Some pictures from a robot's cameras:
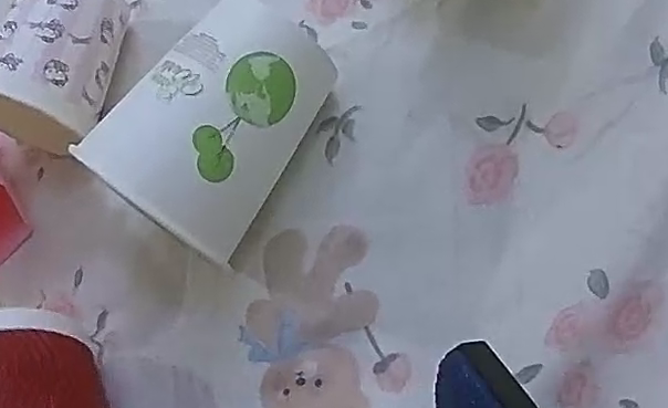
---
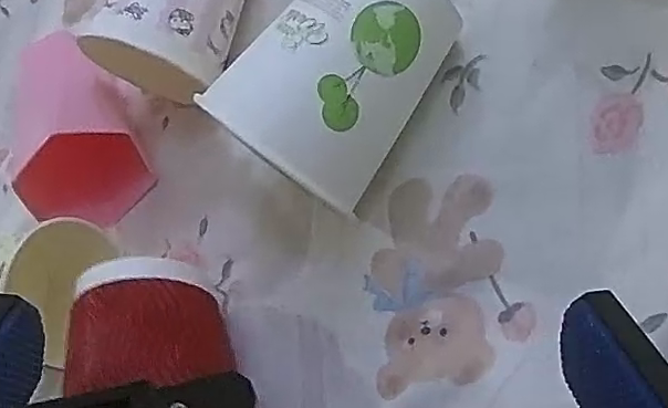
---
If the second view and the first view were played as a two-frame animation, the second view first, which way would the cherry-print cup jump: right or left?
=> Left
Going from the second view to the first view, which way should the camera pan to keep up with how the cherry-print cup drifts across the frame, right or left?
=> Left
